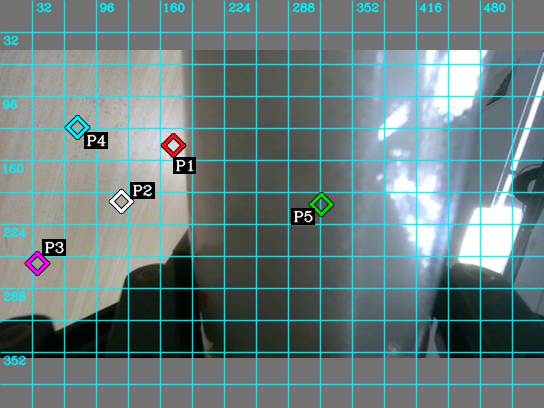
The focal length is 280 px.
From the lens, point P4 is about 16.7cm away.
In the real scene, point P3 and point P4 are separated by 8.7cm, point to point.
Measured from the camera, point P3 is 17.0cm away.
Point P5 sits 5.2cm from the camera.
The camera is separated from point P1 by 28.9cm.
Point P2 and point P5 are 22.4cm apart.
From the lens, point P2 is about 23.2cm away.
